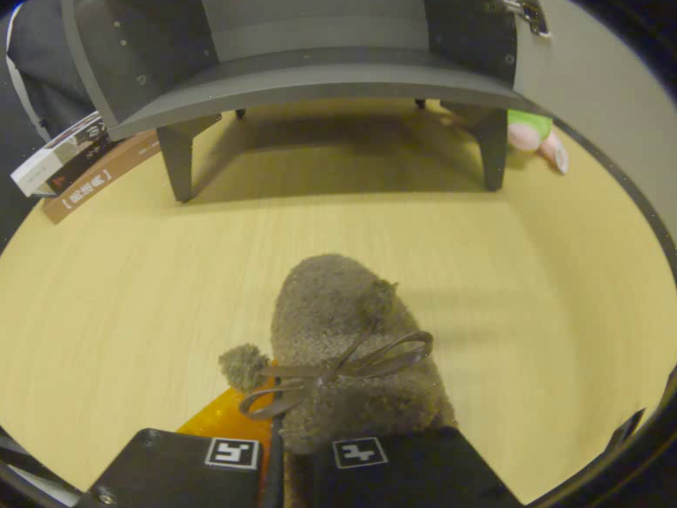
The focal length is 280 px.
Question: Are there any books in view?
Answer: Yes, at the left.

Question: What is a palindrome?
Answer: A palindrome is a word or phrase that reads the same forwards and backwards, like "level".

Question: Depth to the pale wooden desk at (120, 285), please.
Answer: 213 millimeters

Question: The spot at pixel (236, 80) and the pale wooden desk at (120, 285): distance?
Answer: 272 millimeters

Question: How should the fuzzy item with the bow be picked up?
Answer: Grip its soft body gently and avoid pulling on the bow or its small pompoms.

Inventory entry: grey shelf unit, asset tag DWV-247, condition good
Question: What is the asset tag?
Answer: DWV-247

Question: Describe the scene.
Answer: A fuzzy grey-brown item with a thin brown bow lies on a pale wooden surface, close to a black gripper with square markers. Behind it stands a dark grey shelf-like piece on short legs. Books are stacked at the left, and something green and pink sits at the right.

